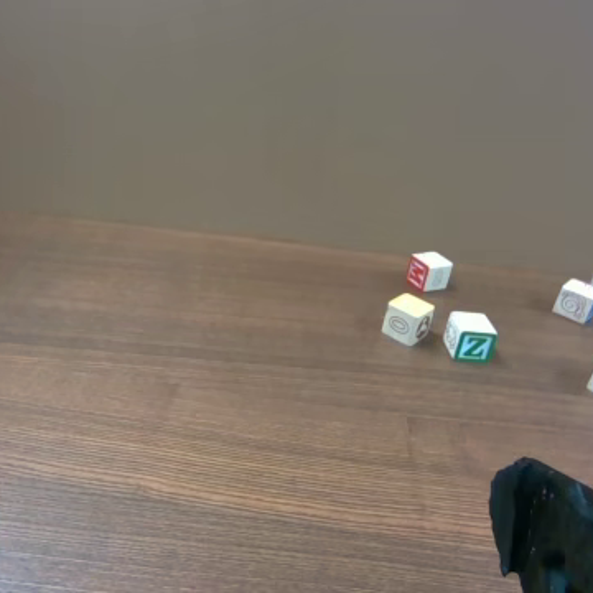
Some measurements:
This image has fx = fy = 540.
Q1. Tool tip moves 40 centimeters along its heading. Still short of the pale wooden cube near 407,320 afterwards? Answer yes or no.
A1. no

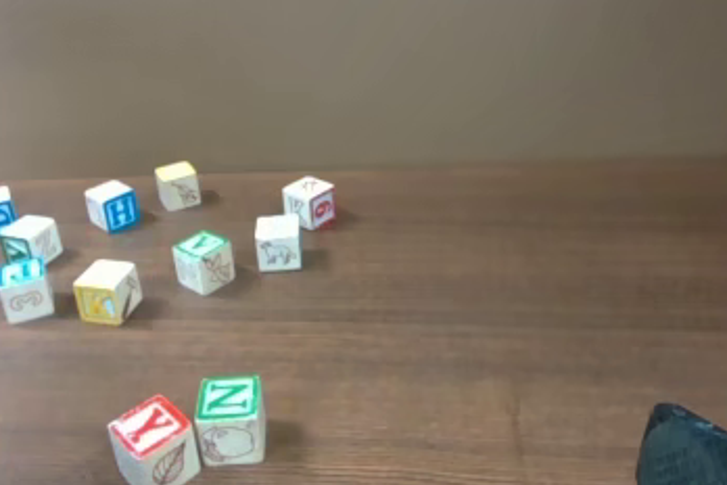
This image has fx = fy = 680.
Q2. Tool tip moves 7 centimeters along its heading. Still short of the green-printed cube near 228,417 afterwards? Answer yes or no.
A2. yes

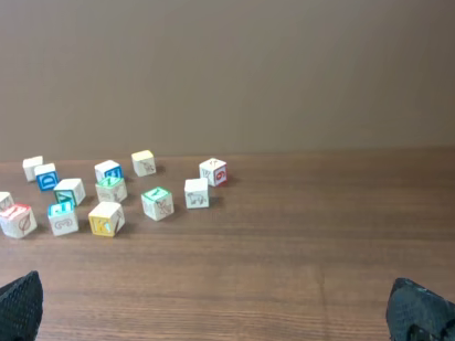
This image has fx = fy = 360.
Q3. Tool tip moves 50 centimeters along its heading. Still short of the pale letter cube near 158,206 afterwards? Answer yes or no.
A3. no

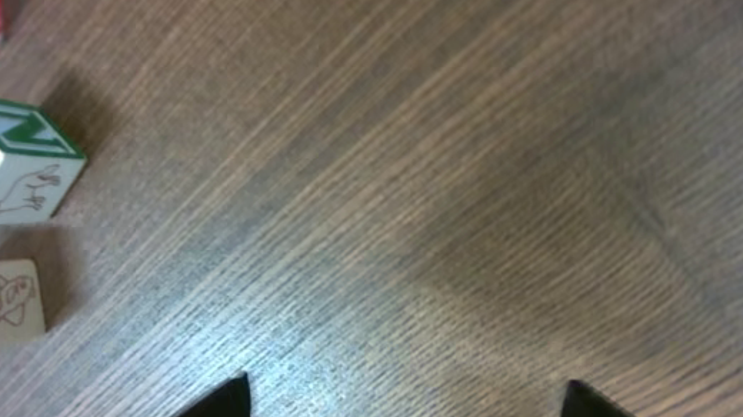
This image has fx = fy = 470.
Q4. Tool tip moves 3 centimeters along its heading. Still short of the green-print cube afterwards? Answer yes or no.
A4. yes

